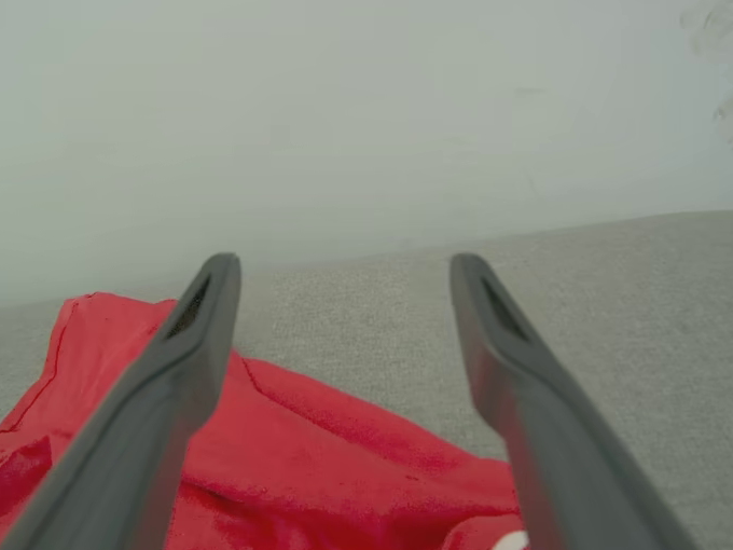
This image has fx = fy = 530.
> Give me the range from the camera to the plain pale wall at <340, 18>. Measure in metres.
0.492 m
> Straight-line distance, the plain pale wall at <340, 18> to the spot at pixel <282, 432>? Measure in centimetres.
40.0 cm
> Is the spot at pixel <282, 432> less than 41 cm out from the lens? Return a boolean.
True
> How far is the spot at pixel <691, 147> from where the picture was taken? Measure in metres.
0.557 m
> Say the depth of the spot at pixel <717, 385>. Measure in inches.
11.0 in
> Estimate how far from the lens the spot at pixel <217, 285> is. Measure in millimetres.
96 mm
